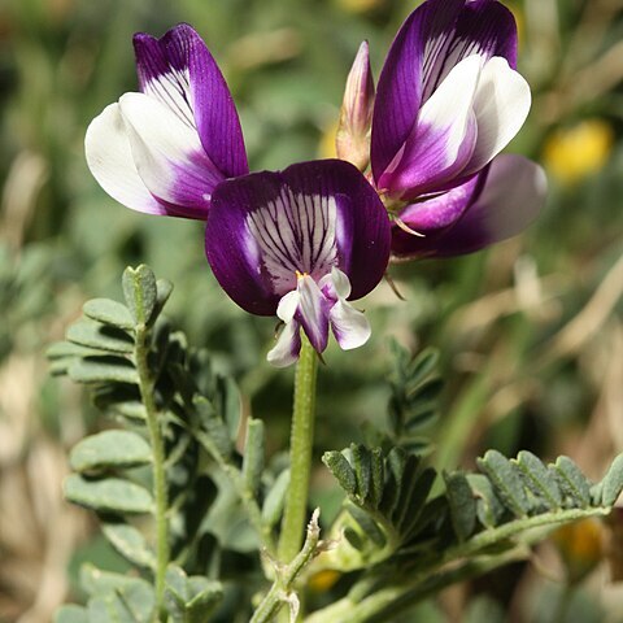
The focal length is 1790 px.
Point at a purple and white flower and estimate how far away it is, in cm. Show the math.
Position in the image: (301, 251)
Endpoints: (262, 173), (348, 347)
Apparent span = √((348 − 262)² + (347 − 173)²) = 194 px
True span ≈ 1.2 cm
Depth = focal length × true span ÷ apparent span = 1790 × 1.2 ÷ 194 = 11.1 cm
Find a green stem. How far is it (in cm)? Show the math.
Position in the image: (156, 465)
Endpoints: (143, 325), (158, 618)
Apparent span = √((158 − 143)² + (618 − 325)²) = 293 px
True span ≈ 2.0 cm
Depth = focal length × true span ÷ apparent span = 1790 × 2.0 ÷ 293 = 12.2 cm
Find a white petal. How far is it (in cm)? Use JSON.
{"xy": [497, 110], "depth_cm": 11.0}
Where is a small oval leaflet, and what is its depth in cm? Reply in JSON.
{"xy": [108, 495], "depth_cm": 12.8}
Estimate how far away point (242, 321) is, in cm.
17.2
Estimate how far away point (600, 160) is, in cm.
21.2
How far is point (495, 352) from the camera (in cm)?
19.9
